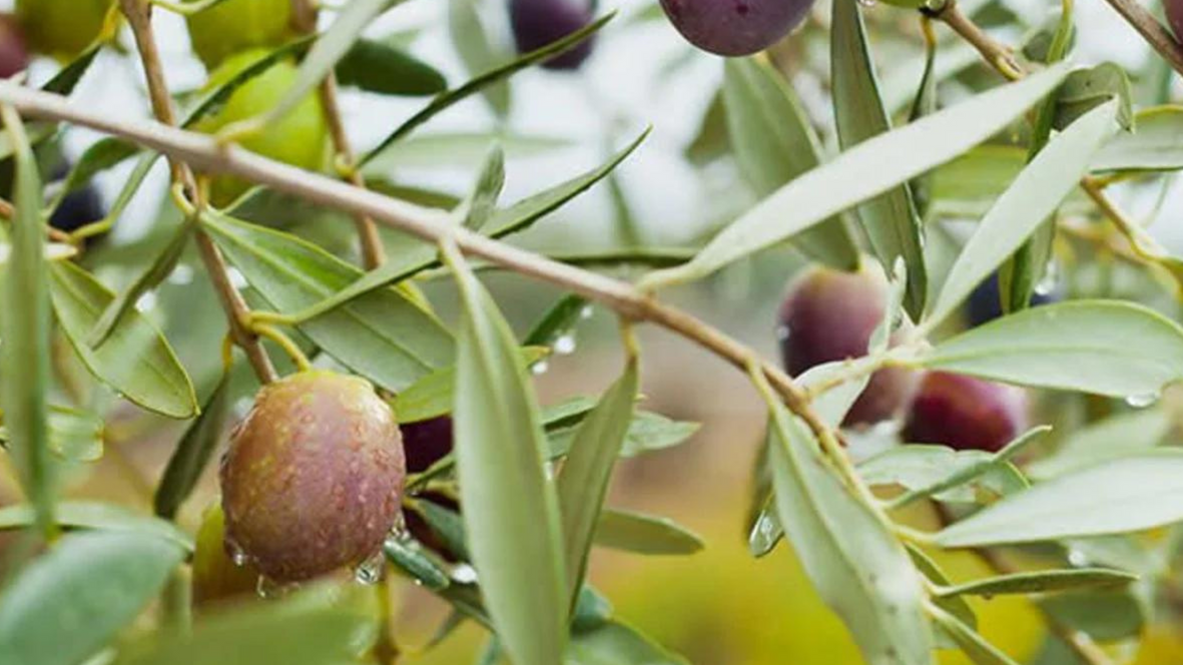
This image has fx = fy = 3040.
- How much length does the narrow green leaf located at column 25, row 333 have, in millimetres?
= 40
